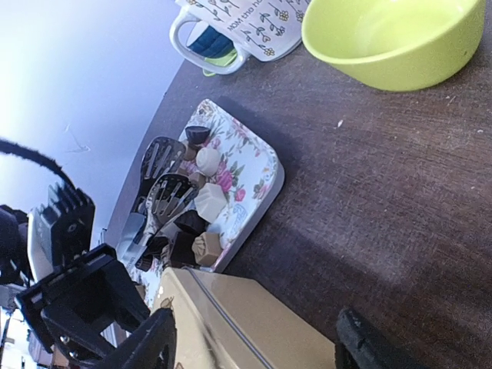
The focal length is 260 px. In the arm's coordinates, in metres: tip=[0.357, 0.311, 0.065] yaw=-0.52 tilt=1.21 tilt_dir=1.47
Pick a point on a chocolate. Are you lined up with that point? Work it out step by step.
Chocolate: at (209, 201)
Going straight down, the gripper lands at: (326, 322)
Error right in the image ~ -0.088 m
Error up in the image ~ 0.107 m
Image right, in the arm's axes = (cos(yaw), sin(yaw)) = (cos(-0.52), sin(-0.52)) = (0.868, -0.497)
Image up, in the arm's axes = (-sin(yaw), cos(yaw)) = (0.497, 0.868)
Move = error right * image right + error up * image up = -0.088 * (0.868, -0.497) + 0.107 * (0.497, 0.868) = (-0.023, 0.137) m
Target = tip + move = (0.357, 0.311) + (-0.023, 0.137) = (0.334, 0.448) m
Distance to move = sqrt((-0.023)**2 + 0.137**2) = 0.139 m
Lined up (within 0.02 m)? 0.139 >= 0.02, so no
